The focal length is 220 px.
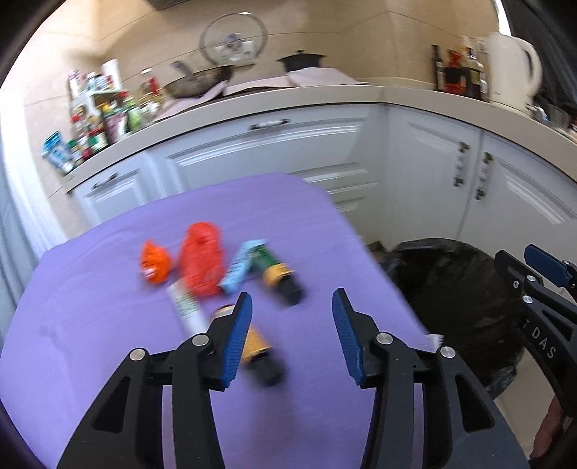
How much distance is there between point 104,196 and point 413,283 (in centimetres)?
93.6

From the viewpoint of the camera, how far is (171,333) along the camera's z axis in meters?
0.172

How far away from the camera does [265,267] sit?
201mm

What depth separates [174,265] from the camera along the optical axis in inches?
9.78

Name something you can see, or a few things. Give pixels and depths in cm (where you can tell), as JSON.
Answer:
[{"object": "purple cloth-covered table", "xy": [108, 343]}, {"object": "black cap", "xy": [290, 291], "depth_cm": 17.8}, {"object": "smaller orange wrapper", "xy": [155, 263], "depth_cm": 20.9}, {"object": "crumpled red plastic wrapper", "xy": [200, 263], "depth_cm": 19.5}, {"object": "thin white tube", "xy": [188, 310], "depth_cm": 17.7}, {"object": "pale blue flat tube", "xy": [240, 269], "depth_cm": 21.0}]

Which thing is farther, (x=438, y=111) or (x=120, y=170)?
(x=120, y=170)

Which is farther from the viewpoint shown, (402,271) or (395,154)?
(395,154)

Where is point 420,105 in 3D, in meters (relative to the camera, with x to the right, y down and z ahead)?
(0.358, -0.379, 0.448)

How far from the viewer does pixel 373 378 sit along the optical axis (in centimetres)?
6.3

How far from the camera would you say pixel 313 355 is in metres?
0.146

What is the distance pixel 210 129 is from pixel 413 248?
0.607 metres

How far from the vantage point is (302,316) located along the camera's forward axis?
175mm

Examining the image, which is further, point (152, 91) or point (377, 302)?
point (152, 91)

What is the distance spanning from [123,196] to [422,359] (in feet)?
2.776

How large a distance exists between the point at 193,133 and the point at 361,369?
2.268 feet

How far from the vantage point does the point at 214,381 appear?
61mm

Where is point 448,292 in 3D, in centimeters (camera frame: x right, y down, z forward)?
(28.3, 9.0, 31.7)

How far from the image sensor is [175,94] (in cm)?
63.3
